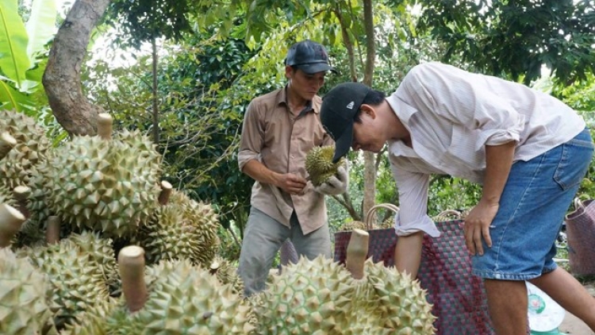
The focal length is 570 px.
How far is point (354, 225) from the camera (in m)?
4.469
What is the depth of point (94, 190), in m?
1.199
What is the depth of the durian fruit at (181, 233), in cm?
135.6
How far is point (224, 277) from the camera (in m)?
1.515
